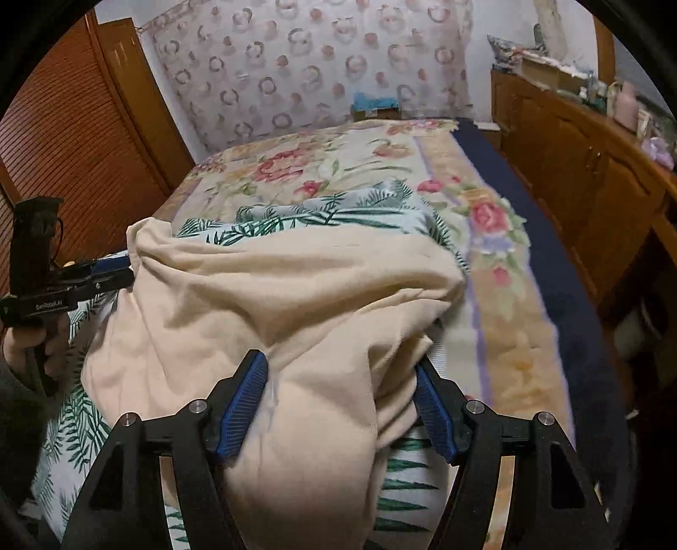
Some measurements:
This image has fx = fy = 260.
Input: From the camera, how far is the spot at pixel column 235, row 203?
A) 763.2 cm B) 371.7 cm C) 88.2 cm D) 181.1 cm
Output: C
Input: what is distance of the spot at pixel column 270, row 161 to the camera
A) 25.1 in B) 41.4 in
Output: B
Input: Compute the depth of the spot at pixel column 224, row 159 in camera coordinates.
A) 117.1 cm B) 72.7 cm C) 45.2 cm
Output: A
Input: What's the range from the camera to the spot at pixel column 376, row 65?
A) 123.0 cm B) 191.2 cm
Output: A
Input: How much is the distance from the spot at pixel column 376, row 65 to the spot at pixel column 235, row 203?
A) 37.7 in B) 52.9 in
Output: B
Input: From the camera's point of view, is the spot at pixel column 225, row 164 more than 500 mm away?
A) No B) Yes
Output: B
